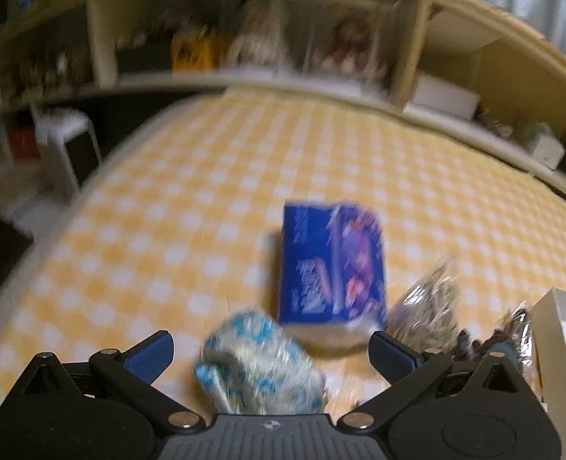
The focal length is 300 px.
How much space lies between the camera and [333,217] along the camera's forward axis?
24.4 centimetres

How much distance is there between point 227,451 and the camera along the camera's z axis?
0.043 meters

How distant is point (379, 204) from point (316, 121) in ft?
0.688

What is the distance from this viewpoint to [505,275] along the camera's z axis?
300 mm

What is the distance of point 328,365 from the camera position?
0.215 m

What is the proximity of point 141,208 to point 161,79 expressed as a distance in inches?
18.80

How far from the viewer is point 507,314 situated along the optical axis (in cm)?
26.3

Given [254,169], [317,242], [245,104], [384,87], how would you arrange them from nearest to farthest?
[317,242]
[254,169]
[245,104]
[384,87]

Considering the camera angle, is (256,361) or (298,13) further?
(298,13)

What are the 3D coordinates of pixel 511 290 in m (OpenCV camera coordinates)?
(0.290, 0.065, 0.286)

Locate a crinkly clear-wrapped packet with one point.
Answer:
(426, 312)

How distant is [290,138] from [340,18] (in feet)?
1.218

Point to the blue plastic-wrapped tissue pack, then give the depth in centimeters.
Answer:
[331,264], 21.6 centimeters

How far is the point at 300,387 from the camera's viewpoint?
15.3 centimetres

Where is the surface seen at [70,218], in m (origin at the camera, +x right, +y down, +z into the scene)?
(-0.244, -0.021, 0.279)

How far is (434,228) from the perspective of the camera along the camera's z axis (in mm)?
336

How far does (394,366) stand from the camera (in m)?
0.109
